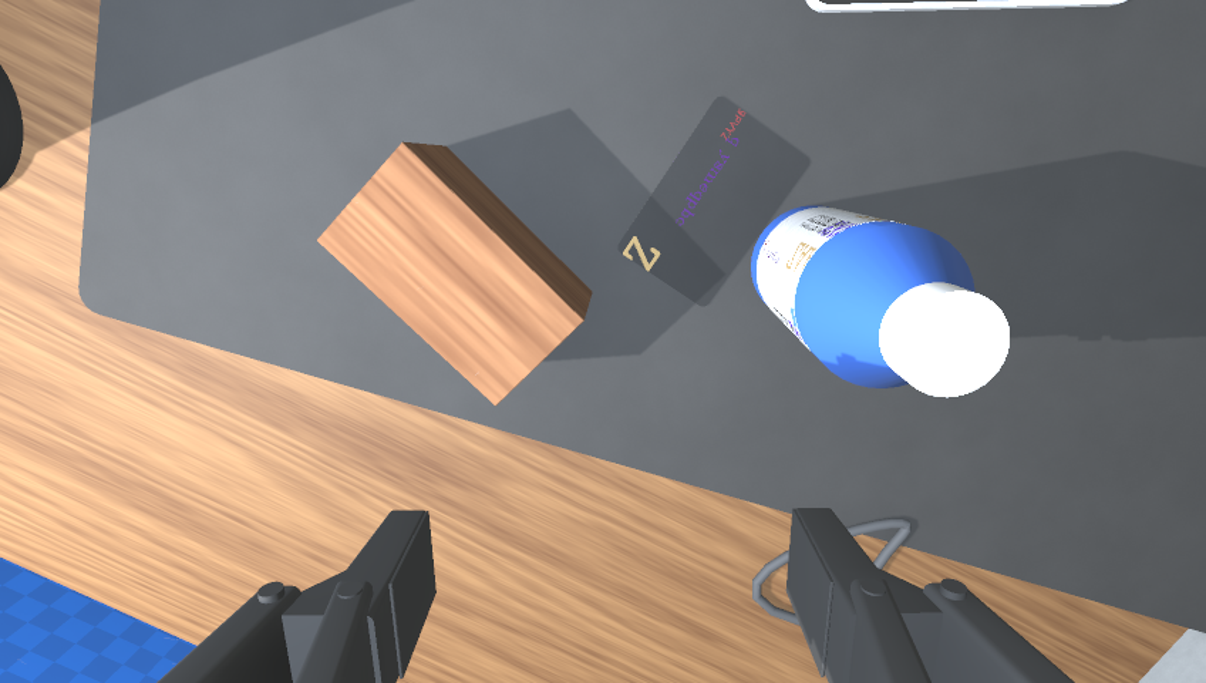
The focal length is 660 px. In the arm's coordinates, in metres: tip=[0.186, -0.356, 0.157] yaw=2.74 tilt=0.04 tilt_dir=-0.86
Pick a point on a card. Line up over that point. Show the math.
Card: pixel (713, 202)
Going straight down, the gripper lands at: (620, 347)
Offset right in the image: about 0.044 m
Offset up in the image: about 0.073 m
Image right, in the arm's axes = (cos(yaw), sin(yaw)) = (cos(2.74), sin(2.74)) = (-0.920, 0.391)
Image up, in the arm's axes = (-sin(yaw), cos(yaw)) = (-0.391, -0.920)
Move = offset right * image right + offset up * image up = 0.044 * (-0.920, 0.391) + 0.073 * (-0.391, -0.920) = (-0.069, -0.050) m
Target = tip + move = (0.186, -0.356) + (-0.069, -0.050) = (0.117, -0.406) m
Distance to move = sqrt((-0.069)^2 + (-0.050)^2) = 0.085 m
Lined up before the move (within 0.02 m)? 0.085 >= 0.02, so no
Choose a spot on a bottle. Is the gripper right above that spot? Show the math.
Bottle: pixel (879, 300)
Going straight down, the gripper lands at: (620, 347)
Offset right in the image: about 0.079 m
Offset up in the image: about 0.051 m
Image right, in the arm's axes = (cos(yaw), sin(yaw)) = (cos(2.74), sin(2.74)) = (-0.920, 0.391)
Image up, in the arm's axes = (-sin(yaw), cos(yaw)) = (-0.391, -0.920)
Move = offset right * image right + offset up * image up = 0.079 * (-0.920, 0.391) + 0.051 * (-0.391, -0.920) = (-0.093, -0.016) m
Target = tip + move = (0.186, -0.356) + (-0.093, -0.016) = (0.093, -0.372) m
Distance to move = sqrt((-0.093)^2 + (-0.016)^2) = 0.094 m
Lined up (within 0.02 m)? 0.094 >= 0.02, so no
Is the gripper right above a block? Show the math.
Block: pixel (458, 268)
Going straight down, the gripper lands at: (620, 347)
Offset right in the image: about -0.065 m
Offset up in the image: about 0.052 m
Image right, in the arm's axes = (cos(yaw), sin(yaw)) = (cos(2.74), sin(2.74)) = (-0.920, 0.391)
Image up, in the arm's axes = (-sin(yaw), cos(yaw)) = (-0.391, -0.920)
Move = offset right * image right + offset up * image up = -0.065 * (-0.920, 0.391) + 0.052 * (-0.391, -0.920) = (0.039, -0.073) m
Target = tip + move = (0.186, -0.356) + (0.039, -0.073) = (0.225, -0.429) m
Distance to move = sqrt(0.039^2 + (-0.073)^2) = 0.083 m
Lined up (within 0.02 m)? 0.083 >= 0.02, so no
